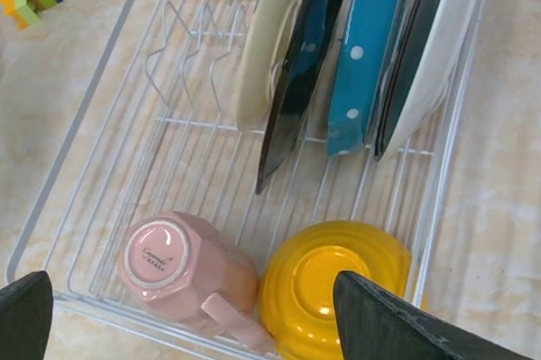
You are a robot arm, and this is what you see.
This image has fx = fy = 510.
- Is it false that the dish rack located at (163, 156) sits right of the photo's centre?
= yes
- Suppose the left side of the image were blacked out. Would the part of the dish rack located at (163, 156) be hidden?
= yes
